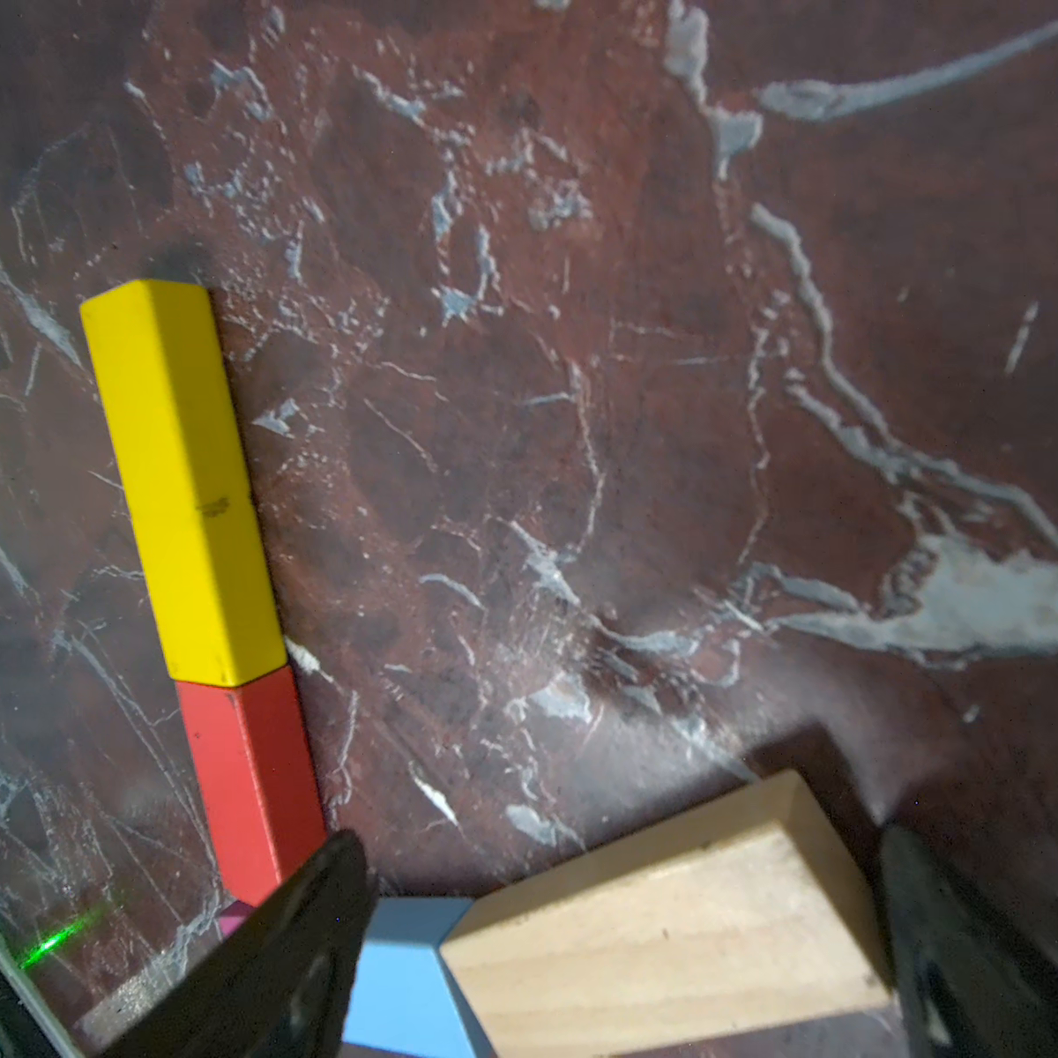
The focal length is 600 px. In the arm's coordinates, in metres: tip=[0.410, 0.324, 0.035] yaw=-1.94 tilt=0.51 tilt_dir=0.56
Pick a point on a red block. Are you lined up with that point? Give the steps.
Red block: at (253, 762)
Going straight down, the gripper lands at: (666, 786)
Offset right in the image ≈ -0.104 m
Offset up in the image ≈ -0.016 m, ignoring height (the point only appears above the landing spot because of the viewpoint)
Image right, in the arm's axes = (cos(yaw), sin(yaw)) = (cos(-1.94), sin(-1.94)) = (-0.361, -0.933)
Image up, in the arm's axes = (-sin(yaw), cos(yaw)) = (0.933, -0.361)
Move = offset right × image right + offset up × image up = -0.104 × (-0.361, -0.933) + (-0.016) × (0.933, -0.361) = (0.023, 0.103) m
New position = tip + move = (0.410, 0.324) + (0.023, 0.103) = (0.433, 0.427) m
Distance to move = √(0.023² + 0.103²) = 0.106 m
Lined up (within 0.02 m)? 0.106 ≥ 0.02, so no
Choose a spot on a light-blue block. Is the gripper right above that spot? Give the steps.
Light-blue block: at (412, 1016)
Going straight down, the gripper lands at: (666, 786)
Offset right in the image ≈ -0.056 m
Offset up in the image ≈ -0.065 m
Image right, in the arm's axes = (cos(yaw), sin(yaw)) = (cos(-1.94), sin(-1.94)) = (-0.361, -0.933)
Image up, in the arm's axes = (-sin(yaw), cos(yaw)) = (0.933, -0.361)
Move = offset right × image right + offset up × image up = -0.056 × (-0.361, -0.933) + (-0.065) × (0.933, -0.361) = (-0.040, 0.076) m
New position = tip + move = (0.410, 0.324) + (-0.040, 0.076) = (0.370, 0.400) m
Distance to move = √((-0.040)² + 0.076²) = 0.086 m
Lined up (within 0.02 m)? 0.086 ≥ 0.02, so no
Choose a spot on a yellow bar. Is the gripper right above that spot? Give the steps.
Yellow bar: at (152, 343)
Going straight down, the gripper lands at: (666, 786)
Offset right in the image ≈ -0.118 m
Offset up in the image ≈ 0.079 m
Image right, in the arm's axes = (cos(yaw), sin(yaw)) = (cos(-1.94), sin(-1.94)) = (-0.361, -0.933)
Image up, in the arm's axes = (-sin(yaw), cos(yaw)) = (0.933, -0.361)
Move = offset right × image right + offset up × image up = -0.118 × (-0.361, -0.933) + 0.079 × (0.933, -0.361) = (0.116, 0.082) m
New position = tip + move = (0.410, 0.324) + (0.116, 0.082) = (0.526, 0.406) m
Distance to move = √(0.116² + 0.082²) = 0.142 m
Lined up (within 0.02 m)? 0.142 ≥ 0.02, so no
